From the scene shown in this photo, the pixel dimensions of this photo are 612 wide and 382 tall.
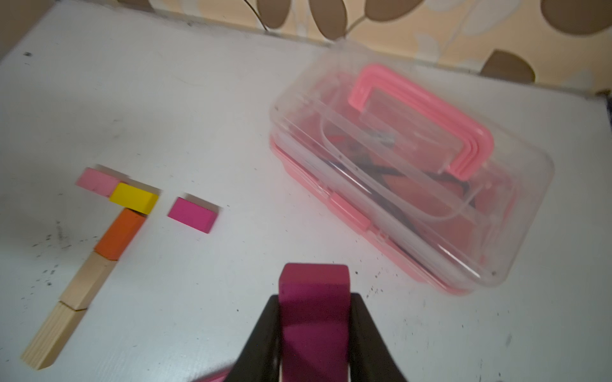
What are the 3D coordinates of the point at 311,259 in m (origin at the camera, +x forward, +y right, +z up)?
(0.295, 0.003, -0.091)

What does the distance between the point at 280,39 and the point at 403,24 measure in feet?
0.790

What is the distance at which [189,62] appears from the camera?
432 mm

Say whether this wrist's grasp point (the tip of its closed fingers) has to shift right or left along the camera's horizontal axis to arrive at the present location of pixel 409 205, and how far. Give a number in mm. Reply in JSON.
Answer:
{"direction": "right", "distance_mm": 85}

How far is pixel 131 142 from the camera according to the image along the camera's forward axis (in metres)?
0.364

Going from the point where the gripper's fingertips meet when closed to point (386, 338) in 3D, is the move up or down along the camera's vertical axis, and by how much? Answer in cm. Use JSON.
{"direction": "down", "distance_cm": 12.1}

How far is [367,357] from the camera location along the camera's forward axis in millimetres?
65

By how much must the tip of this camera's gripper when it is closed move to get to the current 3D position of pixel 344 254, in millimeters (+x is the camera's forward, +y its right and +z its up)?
(201, 48, -35)

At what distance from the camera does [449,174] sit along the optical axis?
199 mm

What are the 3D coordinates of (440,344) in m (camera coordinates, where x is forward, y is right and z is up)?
(0.259, 0.159, -0.176)

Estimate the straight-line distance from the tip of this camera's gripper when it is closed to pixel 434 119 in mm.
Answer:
167

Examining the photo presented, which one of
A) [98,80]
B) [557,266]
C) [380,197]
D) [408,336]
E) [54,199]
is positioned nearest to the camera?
[380,197]

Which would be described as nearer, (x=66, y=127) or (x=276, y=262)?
(x=276, y=262)

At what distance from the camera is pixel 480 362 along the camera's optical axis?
25.2 cm

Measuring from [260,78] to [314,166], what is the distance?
27.8 cm

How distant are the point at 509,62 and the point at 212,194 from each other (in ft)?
1.807

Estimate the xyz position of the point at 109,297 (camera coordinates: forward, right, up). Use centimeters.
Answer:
(28.0, -26.2, -13.4)

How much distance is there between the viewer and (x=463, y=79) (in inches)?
16.12

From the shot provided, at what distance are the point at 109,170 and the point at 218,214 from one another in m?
0.201

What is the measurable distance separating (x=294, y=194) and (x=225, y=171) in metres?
0.117

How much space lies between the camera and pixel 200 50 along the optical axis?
0.444 metres

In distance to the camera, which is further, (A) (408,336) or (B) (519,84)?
(B) (519,84)

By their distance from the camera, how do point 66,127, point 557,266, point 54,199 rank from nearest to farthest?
point 557,266 → point 54,199 → point 66,127

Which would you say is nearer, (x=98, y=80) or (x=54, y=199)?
(x=54, y=199)

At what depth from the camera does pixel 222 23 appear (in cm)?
48.0

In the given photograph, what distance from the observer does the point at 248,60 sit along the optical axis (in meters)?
0.432

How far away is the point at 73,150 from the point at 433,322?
0.598m
